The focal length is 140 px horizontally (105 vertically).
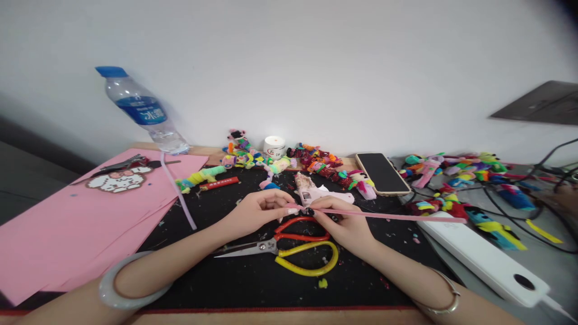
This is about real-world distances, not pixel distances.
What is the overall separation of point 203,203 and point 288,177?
0.192 metres

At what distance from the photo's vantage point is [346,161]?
1.426 ft

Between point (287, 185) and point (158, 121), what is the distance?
12.50 inches

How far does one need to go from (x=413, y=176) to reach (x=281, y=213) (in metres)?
0.390

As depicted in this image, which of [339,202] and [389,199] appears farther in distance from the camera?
[389,199]

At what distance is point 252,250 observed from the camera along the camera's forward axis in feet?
0.730

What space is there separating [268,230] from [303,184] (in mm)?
132

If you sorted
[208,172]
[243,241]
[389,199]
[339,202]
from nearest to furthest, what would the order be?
[339,202]
[243,241]
[208,172]
[389,199]

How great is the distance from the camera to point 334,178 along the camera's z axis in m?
0.339

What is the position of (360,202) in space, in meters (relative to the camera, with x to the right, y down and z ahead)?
(0.161, 0.119, 0.318)

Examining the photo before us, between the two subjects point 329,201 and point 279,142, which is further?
point 279,142

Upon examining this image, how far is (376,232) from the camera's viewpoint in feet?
0.888

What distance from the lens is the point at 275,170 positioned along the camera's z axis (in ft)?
1.112

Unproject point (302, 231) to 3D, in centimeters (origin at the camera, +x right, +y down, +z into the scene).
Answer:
(2.5, 16.5, 25.7)

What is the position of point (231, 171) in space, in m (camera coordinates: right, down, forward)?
(-0.141, 0.027, 0.346)

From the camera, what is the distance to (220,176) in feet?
1.098

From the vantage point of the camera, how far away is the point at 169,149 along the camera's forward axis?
13.76 inches

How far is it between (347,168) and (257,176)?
0.253 metres

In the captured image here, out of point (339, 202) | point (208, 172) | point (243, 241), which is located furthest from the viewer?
point (208, 172)

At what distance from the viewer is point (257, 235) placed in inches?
9.72

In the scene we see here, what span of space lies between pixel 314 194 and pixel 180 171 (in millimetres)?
314

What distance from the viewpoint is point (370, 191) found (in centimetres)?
31.5
